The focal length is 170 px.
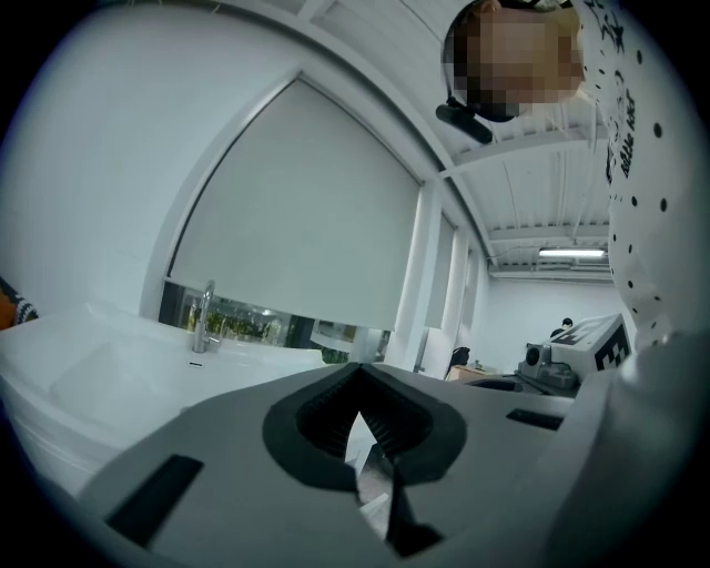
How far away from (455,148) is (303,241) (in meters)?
1.863

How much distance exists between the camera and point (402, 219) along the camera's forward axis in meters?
1.405

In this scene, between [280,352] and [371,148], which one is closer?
[280,352]

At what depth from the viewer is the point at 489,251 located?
2784mm

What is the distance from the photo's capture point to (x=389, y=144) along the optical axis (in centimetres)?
127.2

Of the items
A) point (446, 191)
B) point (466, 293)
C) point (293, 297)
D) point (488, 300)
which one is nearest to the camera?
point (293, 297)

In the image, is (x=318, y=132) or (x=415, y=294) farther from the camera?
(x=415, y=294)

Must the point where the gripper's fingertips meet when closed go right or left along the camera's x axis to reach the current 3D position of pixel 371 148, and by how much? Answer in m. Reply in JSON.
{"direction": "right", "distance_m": 0.112}

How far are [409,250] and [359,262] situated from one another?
2.017 feet

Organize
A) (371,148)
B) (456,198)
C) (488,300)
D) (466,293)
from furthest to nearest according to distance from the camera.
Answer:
(488,300) > (466,293) > (456,198) > (371,148)

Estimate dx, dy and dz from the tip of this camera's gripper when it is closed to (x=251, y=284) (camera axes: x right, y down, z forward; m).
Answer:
(-0.504, -0.039, 0.605)

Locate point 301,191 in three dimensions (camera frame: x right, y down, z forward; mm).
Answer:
(-306, -501, 839)

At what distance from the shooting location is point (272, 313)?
3.130ft

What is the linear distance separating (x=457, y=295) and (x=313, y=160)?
85.17 inches

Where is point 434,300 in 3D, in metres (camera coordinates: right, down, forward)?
(0.913, 0.218, 1.853)

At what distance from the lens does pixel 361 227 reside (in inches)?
43.91

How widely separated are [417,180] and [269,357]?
1.972 meters

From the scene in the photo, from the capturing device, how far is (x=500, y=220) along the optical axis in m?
2.136

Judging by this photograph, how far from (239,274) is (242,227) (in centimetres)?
21.8

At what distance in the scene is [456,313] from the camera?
1.946 m

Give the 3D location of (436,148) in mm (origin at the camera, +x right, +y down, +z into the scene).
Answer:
(774, -1292, 1272)

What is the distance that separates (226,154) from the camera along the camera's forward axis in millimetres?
574

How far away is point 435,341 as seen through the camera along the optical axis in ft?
6.627

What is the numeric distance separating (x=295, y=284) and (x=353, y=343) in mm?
935

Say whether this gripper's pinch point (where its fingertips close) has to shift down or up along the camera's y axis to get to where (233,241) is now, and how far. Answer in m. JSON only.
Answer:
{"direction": "up", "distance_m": 0.237}

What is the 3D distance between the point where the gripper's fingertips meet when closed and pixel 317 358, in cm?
71.0
